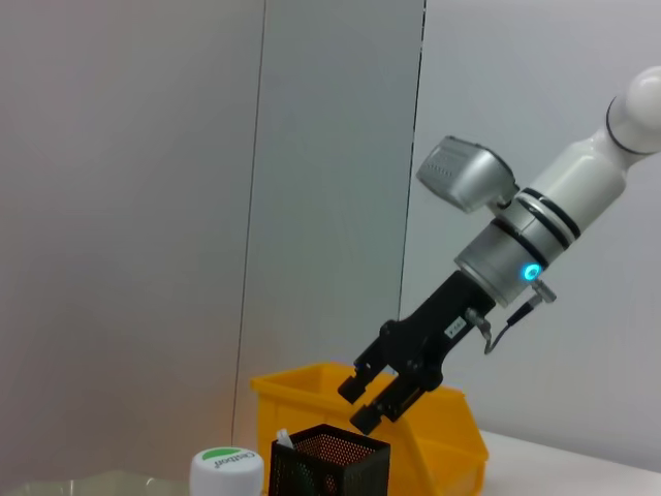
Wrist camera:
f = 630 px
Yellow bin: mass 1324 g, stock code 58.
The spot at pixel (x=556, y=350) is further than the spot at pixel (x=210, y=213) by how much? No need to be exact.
I'd say 28 centimetres.
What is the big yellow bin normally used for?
Storing or sorting items
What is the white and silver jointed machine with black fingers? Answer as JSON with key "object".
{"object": "robot arm"}
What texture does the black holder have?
The black holder has a mesh texture with many small holes.
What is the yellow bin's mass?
1324 g
